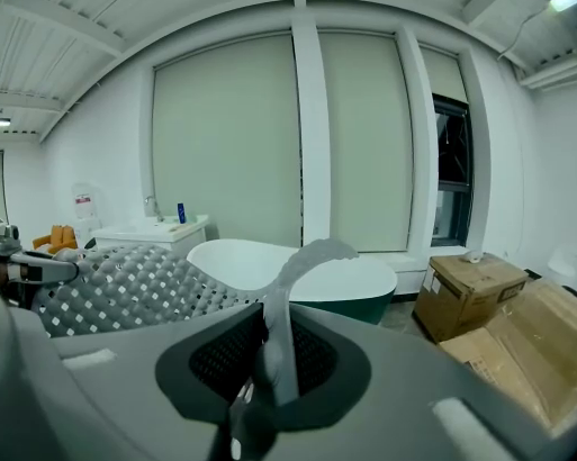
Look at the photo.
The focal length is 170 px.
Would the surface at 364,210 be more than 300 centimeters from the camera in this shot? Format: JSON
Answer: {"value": false}
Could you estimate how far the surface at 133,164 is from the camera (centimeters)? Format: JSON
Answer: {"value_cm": 105.6}
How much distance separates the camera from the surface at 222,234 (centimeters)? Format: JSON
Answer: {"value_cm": 134.7}
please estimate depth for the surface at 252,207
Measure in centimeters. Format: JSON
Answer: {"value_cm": 129.8}
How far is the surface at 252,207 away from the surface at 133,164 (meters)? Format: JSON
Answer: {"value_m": 1.129}
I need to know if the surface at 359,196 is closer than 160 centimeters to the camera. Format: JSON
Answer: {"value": true}
